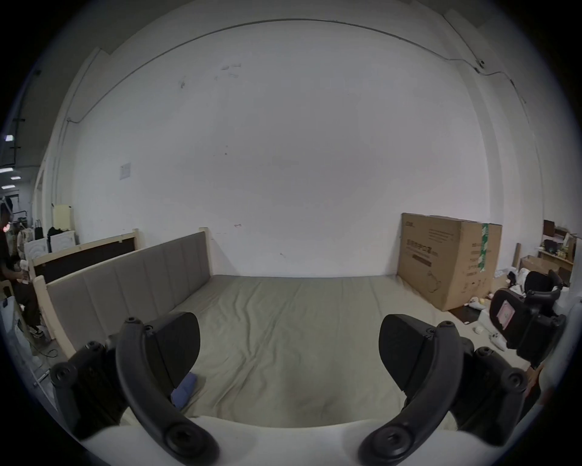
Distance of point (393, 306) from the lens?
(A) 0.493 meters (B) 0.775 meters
B
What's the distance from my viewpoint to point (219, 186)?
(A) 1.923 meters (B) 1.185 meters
B
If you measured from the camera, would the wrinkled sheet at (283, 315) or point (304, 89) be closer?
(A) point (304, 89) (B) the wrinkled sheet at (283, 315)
B
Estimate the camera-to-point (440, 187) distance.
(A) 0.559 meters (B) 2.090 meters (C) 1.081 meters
C
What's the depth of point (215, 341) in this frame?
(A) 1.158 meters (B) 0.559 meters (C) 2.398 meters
B
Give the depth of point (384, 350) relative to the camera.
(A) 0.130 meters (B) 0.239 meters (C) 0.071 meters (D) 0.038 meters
C
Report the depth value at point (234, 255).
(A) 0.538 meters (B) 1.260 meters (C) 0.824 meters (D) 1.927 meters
B
